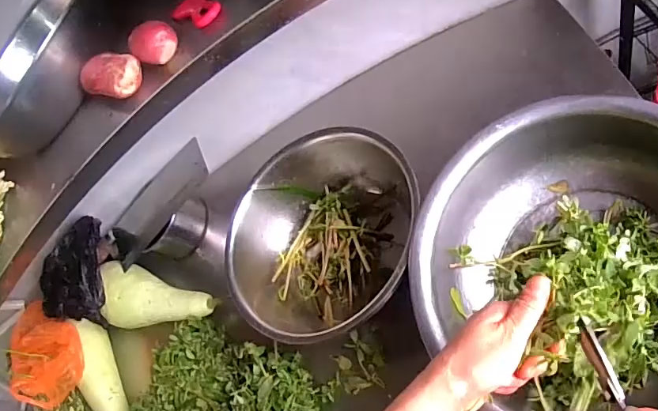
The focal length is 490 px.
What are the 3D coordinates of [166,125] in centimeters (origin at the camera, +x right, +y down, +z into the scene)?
(-28.4, -14.4, 79.5)

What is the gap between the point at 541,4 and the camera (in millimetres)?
726

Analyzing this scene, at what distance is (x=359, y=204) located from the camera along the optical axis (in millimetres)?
688

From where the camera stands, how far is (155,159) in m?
0.828

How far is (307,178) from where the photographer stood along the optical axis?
71.4cm

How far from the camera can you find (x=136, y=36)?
388mm

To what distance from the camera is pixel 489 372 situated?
1.032 ft

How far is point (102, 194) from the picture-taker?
82.9cm

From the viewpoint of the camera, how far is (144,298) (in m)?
0.771

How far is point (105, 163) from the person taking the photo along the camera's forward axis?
0.414 m
